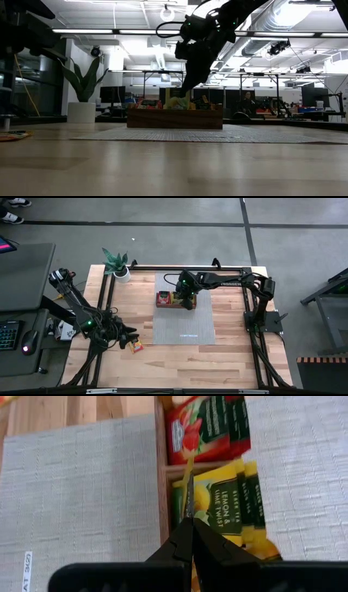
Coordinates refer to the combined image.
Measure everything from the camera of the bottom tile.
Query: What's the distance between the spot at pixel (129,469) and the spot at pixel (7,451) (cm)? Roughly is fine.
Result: 18 cm.
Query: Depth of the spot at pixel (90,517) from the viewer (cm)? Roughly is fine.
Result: 21 cm.
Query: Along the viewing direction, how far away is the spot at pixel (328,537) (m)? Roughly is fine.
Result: 0.18 m.
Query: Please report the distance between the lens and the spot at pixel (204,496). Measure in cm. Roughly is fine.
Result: 15 cm.
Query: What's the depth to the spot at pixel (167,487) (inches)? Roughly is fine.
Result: 7 in.
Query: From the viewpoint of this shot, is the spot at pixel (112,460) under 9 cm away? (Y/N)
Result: N.
